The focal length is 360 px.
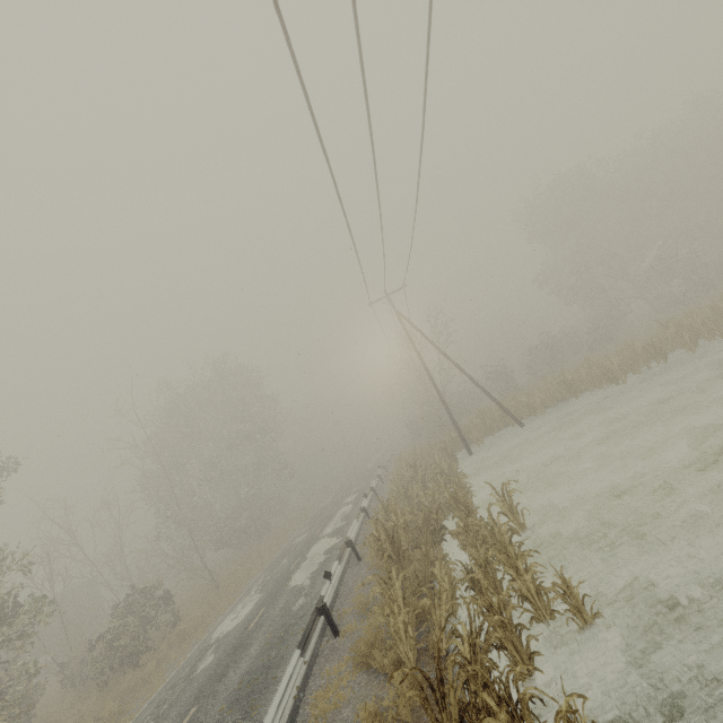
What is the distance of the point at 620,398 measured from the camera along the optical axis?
18188mm

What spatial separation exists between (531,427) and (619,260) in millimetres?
26101

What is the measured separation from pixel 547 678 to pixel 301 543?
1969cm

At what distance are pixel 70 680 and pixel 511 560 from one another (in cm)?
2414

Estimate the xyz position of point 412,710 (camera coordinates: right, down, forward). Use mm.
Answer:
(896, 6074, 6301)

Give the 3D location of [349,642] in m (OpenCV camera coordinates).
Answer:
(-0.31, 7.37, 9.48)

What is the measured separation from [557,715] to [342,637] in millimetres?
7878

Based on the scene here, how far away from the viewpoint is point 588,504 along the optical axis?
1081cm

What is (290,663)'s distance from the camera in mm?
8117

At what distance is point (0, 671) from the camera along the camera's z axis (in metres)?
16.4

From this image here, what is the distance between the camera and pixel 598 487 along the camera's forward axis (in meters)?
11.4

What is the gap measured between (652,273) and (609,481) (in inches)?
1144

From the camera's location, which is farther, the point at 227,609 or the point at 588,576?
the point at 227,609

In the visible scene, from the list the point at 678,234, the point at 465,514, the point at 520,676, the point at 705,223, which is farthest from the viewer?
the point at 678,234

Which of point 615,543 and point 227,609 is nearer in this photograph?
point 615,543

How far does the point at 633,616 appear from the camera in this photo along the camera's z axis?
643cm

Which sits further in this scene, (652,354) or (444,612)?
(652,354)

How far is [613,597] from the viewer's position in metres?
7.06

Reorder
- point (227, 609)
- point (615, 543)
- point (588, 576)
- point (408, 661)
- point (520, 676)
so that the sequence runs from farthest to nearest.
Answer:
point (227, 609) → point (615, 543) → point (588, 576) → point (408, 661) → point (520, 676)

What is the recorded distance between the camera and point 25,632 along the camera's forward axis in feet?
42.5
